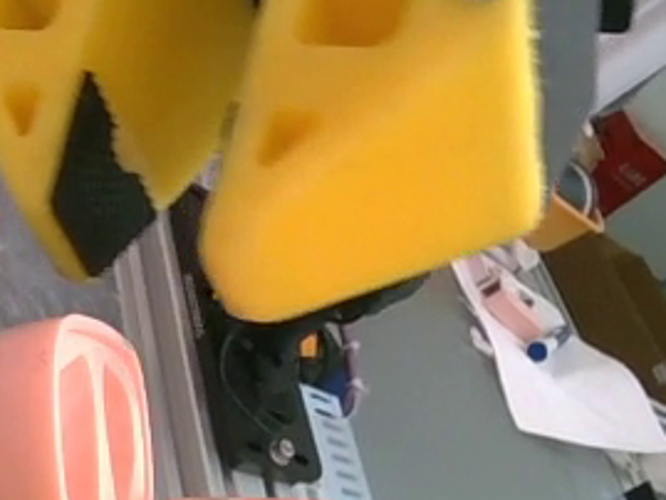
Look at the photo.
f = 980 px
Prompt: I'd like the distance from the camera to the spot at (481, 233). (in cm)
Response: Approximately 10.7 cm.

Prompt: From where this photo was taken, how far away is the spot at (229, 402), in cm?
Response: Approximately 49.8 cm.

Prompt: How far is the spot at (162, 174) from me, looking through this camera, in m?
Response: Approximately 0.122 m.

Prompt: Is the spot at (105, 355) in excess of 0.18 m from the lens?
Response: No.

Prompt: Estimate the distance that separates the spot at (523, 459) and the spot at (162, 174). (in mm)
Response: Approximately 680 mm.

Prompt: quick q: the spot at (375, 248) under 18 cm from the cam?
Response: Yes.

